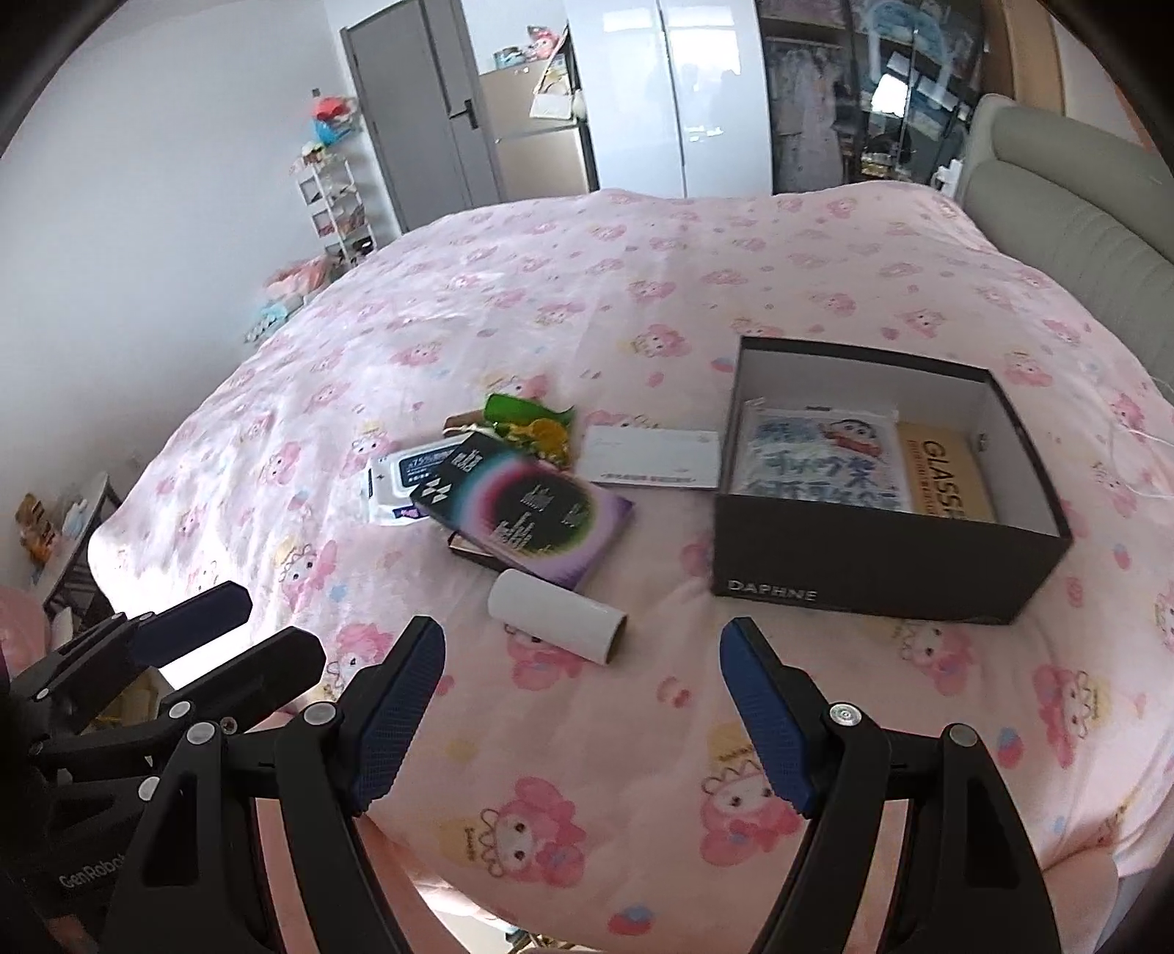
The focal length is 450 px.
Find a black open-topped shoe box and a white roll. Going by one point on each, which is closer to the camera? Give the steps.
Black open-topped shoe box: at (874, 558), depth ≈ 26.7 cm
White roll: at (555, 617), depth ≈ 32.3 cm
Compare the depths: 26.7 < 32.3
Answer: black open-topped shoe box
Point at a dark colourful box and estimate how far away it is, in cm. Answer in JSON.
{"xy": [529, 514], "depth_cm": 38.9}
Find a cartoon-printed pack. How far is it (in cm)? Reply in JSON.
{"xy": [815, 470], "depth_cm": 36.8}
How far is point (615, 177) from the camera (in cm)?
165.7
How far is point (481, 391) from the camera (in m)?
0.564
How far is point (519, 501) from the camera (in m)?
0.398
